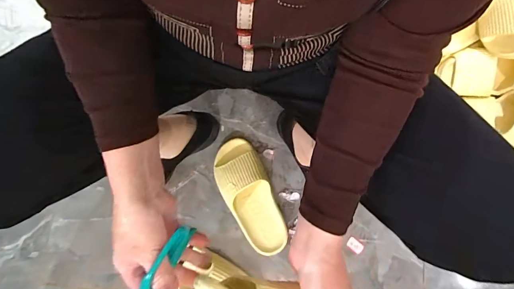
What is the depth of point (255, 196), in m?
0.609
